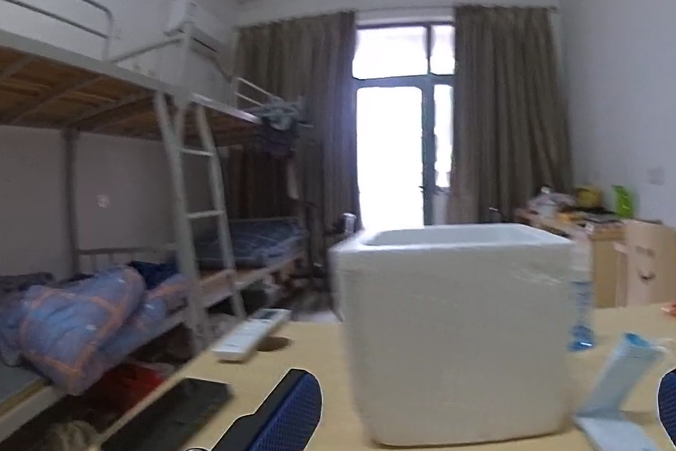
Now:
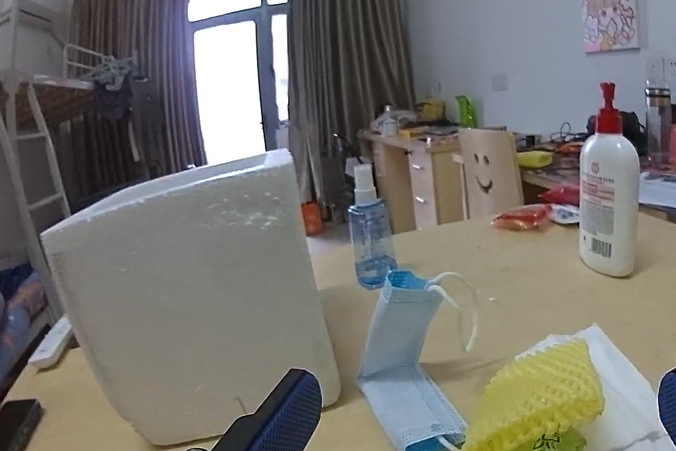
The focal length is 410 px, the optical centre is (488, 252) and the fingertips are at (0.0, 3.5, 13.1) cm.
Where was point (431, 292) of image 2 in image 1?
[655, 351]
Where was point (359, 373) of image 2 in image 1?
[578, 410]
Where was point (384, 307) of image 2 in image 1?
[618, 359]
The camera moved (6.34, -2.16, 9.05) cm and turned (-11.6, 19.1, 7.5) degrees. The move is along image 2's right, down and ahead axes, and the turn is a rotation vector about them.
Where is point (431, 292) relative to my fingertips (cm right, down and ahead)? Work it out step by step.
In image 1: (655, 351)
Lens distortion: too large to triangulate
Depth by eye ≈ 23.9 cm
Right of the camera = (x − centre x) × depth ÷ focal length = (431 − 488) × 23.9 ÷ 410 = -3.3 cm
Down from the camera = (y − centre y) × depth ÷ focal length = (292 − 252) × 23.9 ÷ 410 = 2.3 cm
Offset = (right, down, depth) − fingertips = (-3.3, 2.3, 23.9) − (0.0, 3.5, 13.1) = (-3.3, -1.2, 10.8) cm
Between the fingers? no
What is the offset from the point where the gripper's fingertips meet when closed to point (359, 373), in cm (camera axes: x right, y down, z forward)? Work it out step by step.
In image 1: (578, 410)
Lens distortion: too large to triangulate
Depth by eye ≈ 26.5 cm
Right of the camera ≈ -8.9 cm
Down from the camera ≈ 8.4 cm
Offset = (right, down, depth) − fingertips = (-8.9, 8.4, 26.5) − (0.0, 3.5, 13.1) = (-8.9, 4.9, 13.4) cm
Between the fingers? no
